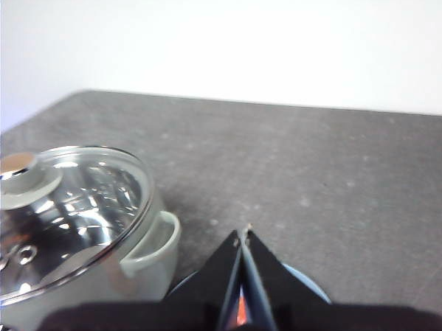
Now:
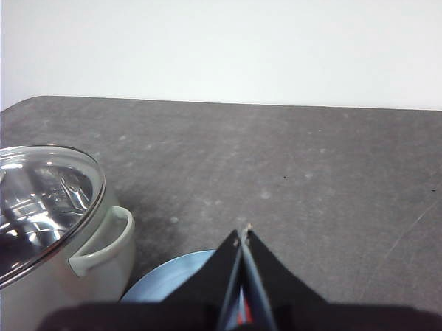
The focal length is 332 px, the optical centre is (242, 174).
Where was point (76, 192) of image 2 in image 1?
[125, 192]
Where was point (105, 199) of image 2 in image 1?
[154, 204]
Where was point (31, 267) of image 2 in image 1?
[86, 269]
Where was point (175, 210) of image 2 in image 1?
[215, 212]
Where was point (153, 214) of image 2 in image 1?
[194, 215]
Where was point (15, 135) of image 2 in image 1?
[65, 129]
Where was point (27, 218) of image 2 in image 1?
[79, 213]
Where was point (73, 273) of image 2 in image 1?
[123, 274]
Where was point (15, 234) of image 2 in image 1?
[67, 228]
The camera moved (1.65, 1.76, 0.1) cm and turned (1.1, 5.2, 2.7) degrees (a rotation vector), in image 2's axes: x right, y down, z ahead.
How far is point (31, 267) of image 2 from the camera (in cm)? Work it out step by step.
Match in image 1: (86, 269)
Lens distortion: small
With the camera's turn undone = (86, 269) rotated by (-1.1, -5.2, -2.7) degrees = (52, 289)
Disparity in y = 289 − 267 = 22 px
Pixels from centre = 289 − 174 = 115 px
Depth = (focal length × move down − pixels from centre × move ahead) / disparity = (332 × 1.76 − 115 × 0.1) / 22 = (584.32 − 11.5) / 22 = 572.82 / 22 = 26.0 cm
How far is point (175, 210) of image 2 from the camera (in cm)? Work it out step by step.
Match in image 1: (215, 212)
Lens distortion: small
With the camera's turn undone = (215, 212) rotated by (-1.1, -5.2, -2.7) degrees = (186, 221)
Disparity in x = 186 − 175 = 11 px
Pixels from centre = 186 − 242 = -56 px
Depth = (focal length × move right − pixels from centre × move ahead) / disparity = (332 × 1.65 − (-56) × 0.1) / 11 = (547.8 − (-5.6)) / 11 = 553.4 / 11 = 50.3 cm
